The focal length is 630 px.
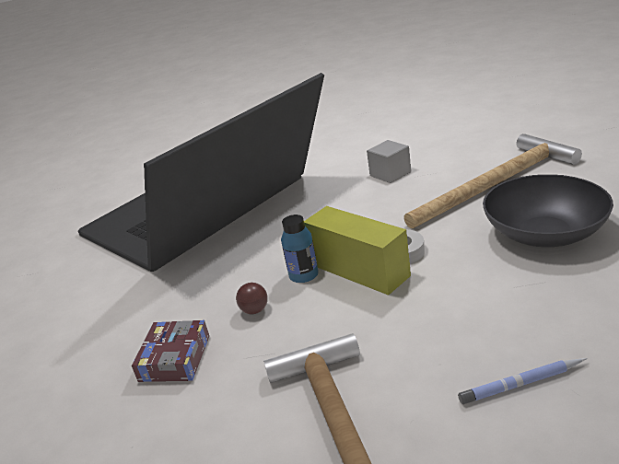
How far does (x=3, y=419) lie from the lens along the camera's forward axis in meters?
0.747

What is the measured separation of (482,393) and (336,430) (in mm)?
157

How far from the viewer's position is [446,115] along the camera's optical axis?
1323 mm

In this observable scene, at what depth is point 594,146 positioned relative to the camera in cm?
109.8

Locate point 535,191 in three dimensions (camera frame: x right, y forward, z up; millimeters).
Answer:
(335, 952, 60)

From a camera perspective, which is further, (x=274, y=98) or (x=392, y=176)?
(x=392, y=176)

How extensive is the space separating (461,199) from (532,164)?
0.543 ft

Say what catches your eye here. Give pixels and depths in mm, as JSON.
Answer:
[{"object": "bottle", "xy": [298, 249], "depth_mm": 864}, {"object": "hammer", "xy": [325, 388], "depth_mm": 674}, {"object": "block", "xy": [360, 249], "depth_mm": 830}, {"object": "bowl", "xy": [547, 209], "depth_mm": 940}]

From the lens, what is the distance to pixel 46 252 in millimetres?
1096

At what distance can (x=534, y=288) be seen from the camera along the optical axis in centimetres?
80.2

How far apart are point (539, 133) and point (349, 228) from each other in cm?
52.0

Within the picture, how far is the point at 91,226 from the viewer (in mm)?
1130

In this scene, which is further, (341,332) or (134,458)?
(341,332)

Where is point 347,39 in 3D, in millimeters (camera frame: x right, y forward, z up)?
(119, 1980, 605)

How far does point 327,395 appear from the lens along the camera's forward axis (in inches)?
26.20

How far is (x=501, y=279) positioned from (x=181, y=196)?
0.459 meters

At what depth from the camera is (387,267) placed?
32.18 inches
